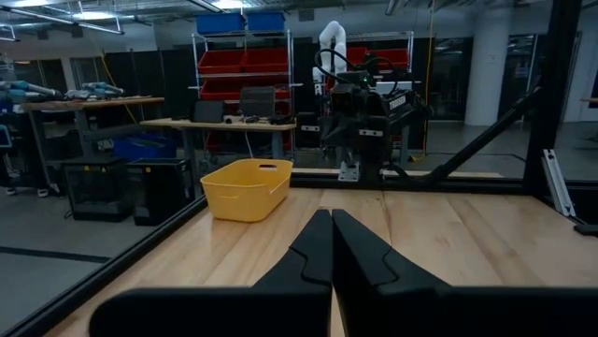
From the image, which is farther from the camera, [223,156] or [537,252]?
[223,156]

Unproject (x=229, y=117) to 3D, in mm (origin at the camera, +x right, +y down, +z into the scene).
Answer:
(-731, -548, 3085)

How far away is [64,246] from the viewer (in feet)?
7.14

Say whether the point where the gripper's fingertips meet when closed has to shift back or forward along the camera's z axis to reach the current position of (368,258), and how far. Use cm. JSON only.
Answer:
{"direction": "back", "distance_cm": 4.1}

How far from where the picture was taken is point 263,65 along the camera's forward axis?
3.57 m

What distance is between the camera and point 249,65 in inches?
142.22

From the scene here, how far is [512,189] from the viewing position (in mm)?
691

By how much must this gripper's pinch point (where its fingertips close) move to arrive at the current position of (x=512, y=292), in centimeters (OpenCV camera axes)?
(1.4, -0.5, -7.5)

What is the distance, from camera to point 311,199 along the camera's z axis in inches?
27.34

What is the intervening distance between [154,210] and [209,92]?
1.81m

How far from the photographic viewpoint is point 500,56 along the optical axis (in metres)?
4.66

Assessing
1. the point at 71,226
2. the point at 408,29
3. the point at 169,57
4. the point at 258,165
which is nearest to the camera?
the point at 258,165

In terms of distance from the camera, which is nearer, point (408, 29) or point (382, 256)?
point (382, 256)

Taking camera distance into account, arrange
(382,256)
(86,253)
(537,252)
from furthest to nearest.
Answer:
(86,253), (537,252), (382,256)

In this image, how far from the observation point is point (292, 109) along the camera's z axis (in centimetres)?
351.1

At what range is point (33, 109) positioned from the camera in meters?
2.99

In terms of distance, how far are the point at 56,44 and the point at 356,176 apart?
5.61 m

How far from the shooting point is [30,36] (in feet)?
14.63

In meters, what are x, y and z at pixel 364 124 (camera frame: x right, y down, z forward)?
(0.122, -0.089, 0.579)

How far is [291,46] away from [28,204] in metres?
3.23

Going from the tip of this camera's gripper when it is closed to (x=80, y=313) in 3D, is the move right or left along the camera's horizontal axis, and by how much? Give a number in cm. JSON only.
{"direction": "left", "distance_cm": 27.3}

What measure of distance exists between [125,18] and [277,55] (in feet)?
8.46

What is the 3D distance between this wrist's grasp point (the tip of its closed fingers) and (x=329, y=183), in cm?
66.5

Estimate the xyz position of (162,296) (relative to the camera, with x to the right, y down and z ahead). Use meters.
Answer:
(-0.016, 0.014, 0.035)

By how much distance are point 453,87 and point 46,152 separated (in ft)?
18.12

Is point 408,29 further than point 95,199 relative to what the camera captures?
Yes

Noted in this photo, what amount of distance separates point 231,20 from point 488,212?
365.3 cm
